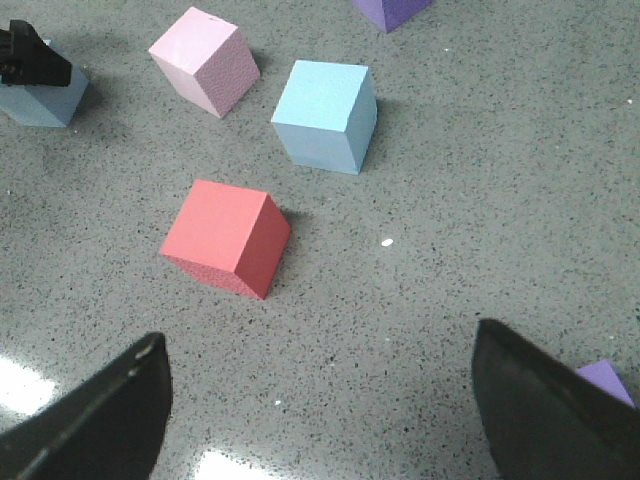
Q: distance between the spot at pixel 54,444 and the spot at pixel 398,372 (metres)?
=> Around 0.280 m, point to point.
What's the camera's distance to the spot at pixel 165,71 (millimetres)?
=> I'd say 455 mm.
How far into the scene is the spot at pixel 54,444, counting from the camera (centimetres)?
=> That's 7.1 cm.
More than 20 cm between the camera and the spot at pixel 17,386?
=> Yes
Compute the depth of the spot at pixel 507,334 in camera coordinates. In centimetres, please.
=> Estimated at 10.2 cm.
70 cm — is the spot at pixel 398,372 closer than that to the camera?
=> Yes
